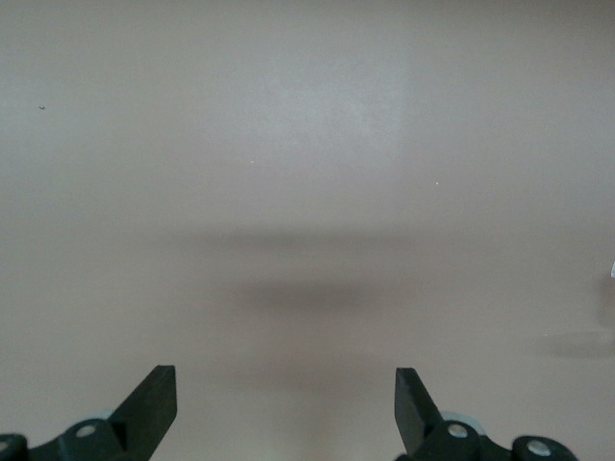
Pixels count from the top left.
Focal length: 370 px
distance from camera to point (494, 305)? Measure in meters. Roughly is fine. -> Approximately 0.58m
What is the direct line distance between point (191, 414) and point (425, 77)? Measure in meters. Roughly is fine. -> Approximately 0.64m
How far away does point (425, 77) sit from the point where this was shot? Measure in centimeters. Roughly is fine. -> Approximately 52cm
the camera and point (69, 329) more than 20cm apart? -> Yep
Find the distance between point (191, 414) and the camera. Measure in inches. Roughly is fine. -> Approximately 24in
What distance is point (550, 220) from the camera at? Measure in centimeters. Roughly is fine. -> Approximately 56cm
